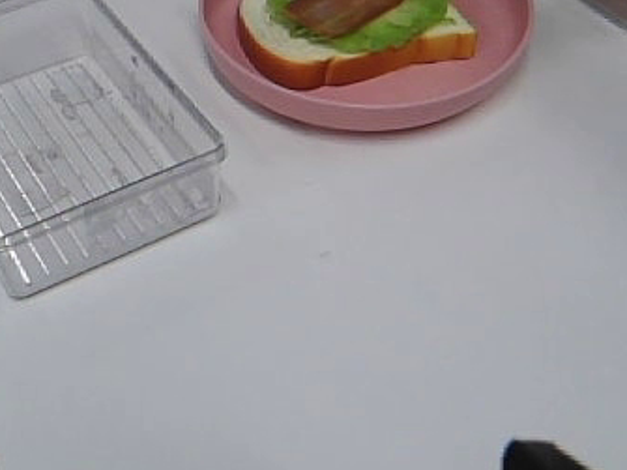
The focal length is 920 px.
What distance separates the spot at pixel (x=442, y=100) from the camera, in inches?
21.3 inches
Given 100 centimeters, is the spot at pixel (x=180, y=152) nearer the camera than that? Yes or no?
Yes
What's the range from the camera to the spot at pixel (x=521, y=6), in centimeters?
60.1 centimeters
